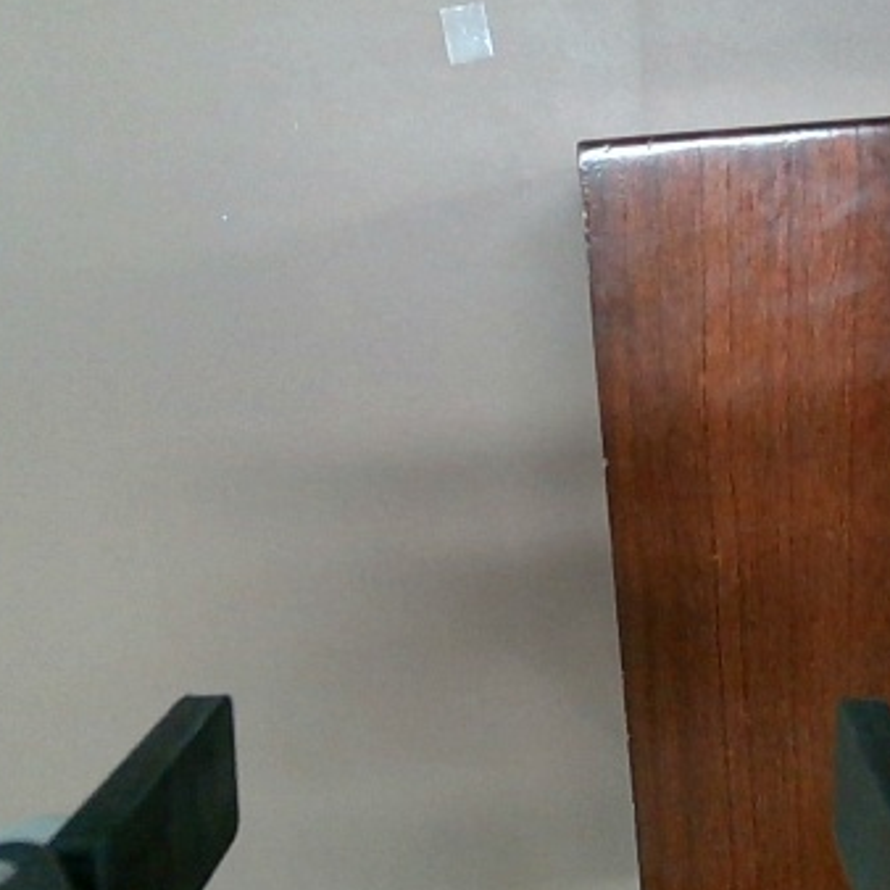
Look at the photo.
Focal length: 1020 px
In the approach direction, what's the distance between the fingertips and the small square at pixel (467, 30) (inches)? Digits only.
15.6

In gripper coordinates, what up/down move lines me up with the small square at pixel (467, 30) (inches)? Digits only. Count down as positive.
-7.5

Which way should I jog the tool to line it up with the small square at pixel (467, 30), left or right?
left

